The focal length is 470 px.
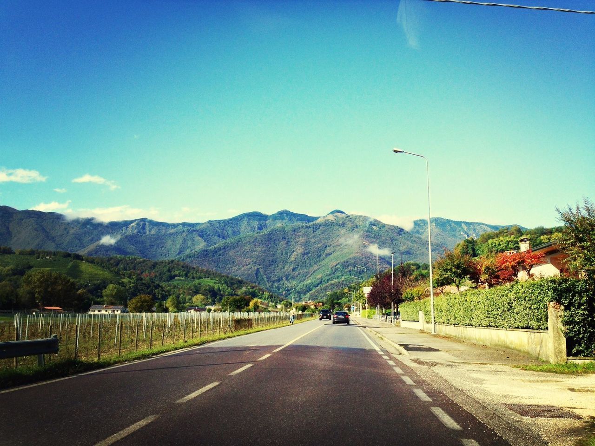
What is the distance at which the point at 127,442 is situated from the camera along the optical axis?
495cm

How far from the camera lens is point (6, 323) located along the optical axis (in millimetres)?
30969

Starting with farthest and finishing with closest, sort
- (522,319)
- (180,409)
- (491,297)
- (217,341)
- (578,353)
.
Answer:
(217,341)
(491,297)
(522,319)
(578,353)
(180,409)

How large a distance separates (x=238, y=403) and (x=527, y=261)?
115 ft

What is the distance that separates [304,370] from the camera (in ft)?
38.2

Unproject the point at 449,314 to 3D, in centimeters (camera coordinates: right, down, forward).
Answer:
(916, 552, 2822)

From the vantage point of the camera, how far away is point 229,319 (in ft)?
117

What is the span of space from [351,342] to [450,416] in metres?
17.3

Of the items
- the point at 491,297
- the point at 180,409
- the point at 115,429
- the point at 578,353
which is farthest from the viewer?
the point at 491,297

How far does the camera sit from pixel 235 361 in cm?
1355

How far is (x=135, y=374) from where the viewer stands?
10.8m

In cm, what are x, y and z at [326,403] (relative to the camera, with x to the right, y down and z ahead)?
(45, 282, 730)

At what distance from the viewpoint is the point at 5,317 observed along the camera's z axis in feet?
253

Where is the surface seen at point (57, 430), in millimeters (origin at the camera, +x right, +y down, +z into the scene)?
(-2798, 2423, 5477)

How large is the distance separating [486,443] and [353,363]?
28.8 ft

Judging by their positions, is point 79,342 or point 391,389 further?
point 79,342

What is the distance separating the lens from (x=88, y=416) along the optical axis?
627cm

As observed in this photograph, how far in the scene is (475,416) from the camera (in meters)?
6.68

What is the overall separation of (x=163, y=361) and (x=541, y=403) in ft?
33.7

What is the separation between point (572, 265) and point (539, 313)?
3.34 meters

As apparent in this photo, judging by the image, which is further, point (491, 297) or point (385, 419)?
point (491, 297)

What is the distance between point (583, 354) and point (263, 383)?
9.15 metres

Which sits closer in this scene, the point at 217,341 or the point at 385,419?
the point at 385,419
